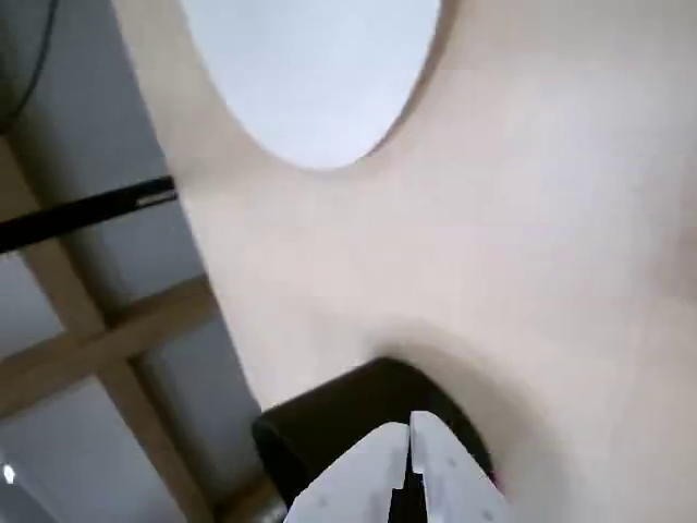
What distance separates the surface at (640, 227) from the camera, in centimetres? Return JSON.
Answer: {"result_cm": 12.1}
How far into the scene is the surface at (603, 209), counting from the camera, in centimetres? Return JSON.
Answer: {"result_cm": 12.6}
What's the spatial distance between the surface at (550, 317) and the surface at (631, 368), in centimetres? Return JSON.
Answer: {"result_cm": 3.2}
the depth at the surface at (627, 323), in centimetres? Return JSON.
Answer: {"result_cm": 13.6}
